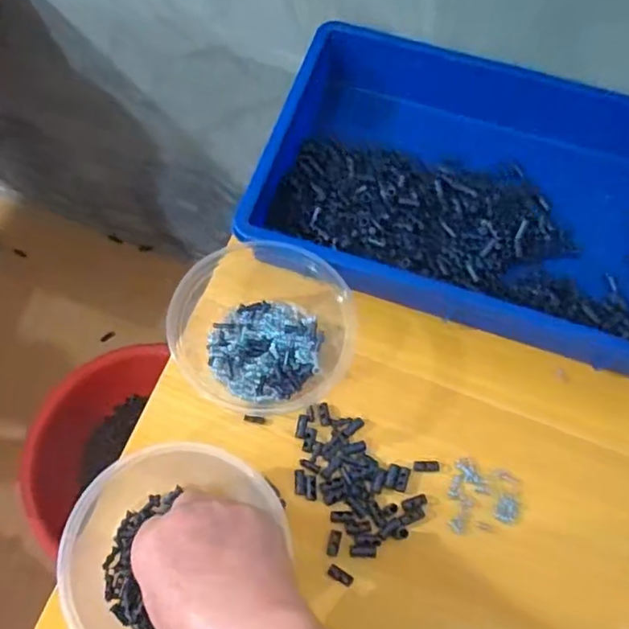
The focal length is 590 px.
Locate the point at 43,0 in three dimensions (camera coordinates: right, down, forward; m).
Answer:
(-0.317, -0.363, 0.687)

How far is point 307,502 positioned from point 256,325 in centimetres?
14.6

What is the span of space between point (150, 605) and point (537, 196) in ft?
1.481

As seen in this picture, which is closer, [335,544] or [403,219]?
[335,544]

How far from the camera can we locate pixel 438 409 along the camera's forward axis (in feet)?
1.537

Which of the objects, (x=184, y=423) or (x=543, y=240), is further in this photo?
(x=543, y=240)

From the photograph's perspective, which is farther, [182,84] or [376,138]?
[182,84]

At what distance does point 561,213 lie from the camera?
53.9 cm

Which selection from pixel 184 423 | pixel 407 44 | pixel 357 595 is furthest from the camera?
pixel 407 44

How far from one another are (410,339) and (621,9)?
308 mm

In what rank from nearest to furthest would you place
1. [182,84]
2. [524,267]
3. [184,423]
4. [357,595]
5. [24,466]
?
1. [357,595]
2. [184,423]
3. [524,267]
4. [182,84]
5. [24,466]

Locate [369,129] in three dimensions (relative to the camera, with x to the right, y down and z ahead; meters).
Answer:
(0.048, -0.166, 0.556)

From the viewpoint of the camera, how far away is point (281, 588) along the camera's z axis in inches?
11.72

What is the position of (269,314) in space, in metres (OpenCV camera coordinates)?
(-0.038, 0.001, 0.485)

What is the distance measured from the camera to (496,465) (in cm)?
45.3

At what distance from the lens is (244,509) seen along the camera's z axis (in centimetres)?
34.5

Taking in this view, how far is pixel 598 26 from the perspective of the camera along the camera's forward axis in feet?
1.735

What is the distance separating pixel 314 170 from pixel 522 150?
0.189 meters

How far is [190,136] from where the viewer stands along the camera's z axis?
762 millimetres

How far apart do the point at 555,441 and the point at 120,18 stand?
621mm

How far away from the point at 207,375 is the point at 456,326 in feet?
0.674

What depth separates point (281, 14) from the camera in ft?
1.930

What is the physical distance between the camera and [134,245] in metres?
1.157
